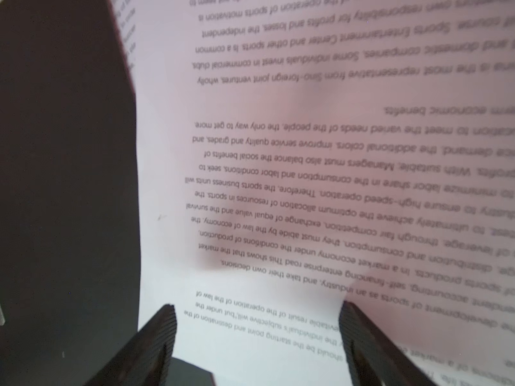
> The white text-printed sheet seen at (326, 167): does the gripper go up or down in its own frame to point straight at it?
Up
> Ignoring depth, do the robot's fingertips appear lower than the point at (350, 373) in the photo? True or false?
False
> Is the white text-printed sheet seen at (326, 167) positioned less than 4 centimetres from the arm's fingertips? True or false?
False
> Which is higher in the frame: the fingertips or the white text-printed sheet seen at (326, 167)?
The white text-printed sheet seen at (326, 167)
